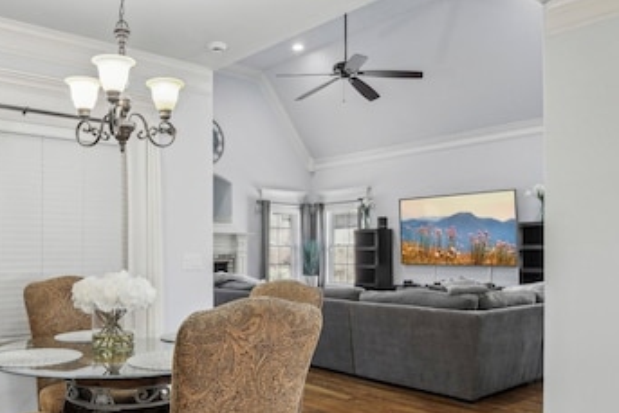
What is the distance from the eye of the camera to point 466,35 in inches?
288

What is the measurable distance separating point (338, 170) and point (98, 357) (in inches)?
314

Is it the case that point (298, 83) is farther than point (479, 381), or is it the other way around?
point (298, 83)

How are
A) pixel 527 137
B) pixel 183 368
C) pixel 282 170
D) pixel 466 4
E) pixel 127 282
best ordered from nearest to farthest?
pixel 183 368, pixel 127 282, pixel 466 4, pixel 527 137, pixel 282 170

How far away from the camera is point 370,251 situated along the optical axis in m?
9.45

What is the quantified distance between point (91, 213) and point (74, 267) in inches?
15.1

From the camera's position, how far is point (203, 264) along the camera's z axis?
14.6ft

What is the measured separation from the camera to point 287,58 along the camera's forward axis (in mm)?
8738

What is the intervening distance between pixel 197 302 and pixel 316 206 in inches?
232

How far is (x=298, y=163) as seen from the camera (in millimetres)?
10232

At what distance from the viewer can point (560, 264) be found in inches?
138

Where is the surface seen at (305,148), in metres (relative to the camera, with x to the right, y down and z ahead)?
(-0.11, -0.97, 10.28)

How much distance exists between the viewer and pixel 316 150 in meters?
10.2

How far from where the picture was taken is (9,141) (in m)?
3.45

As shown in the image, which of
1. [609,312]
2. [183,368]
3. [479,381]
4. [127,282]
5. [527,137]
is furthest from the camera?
[527,137]

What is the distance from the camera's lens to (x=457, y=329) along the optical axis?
4.46 meters

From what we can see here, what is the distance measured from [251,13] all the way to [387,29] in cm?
431

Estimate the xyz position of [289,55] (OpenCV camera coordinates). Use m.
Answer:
(-0.32, -2.13, 8.54)

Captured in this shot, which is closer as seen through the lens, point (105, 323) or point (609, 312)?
point (105, 323)

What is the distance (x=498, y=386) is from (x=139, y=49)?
3.67 metres

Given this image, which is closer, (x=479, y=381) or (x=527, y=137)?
(x=479, y=381)

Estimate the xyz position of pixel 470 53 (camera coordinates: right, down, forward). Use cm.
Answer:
(185, -181, 754)

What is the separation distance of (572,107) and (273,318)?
246cm
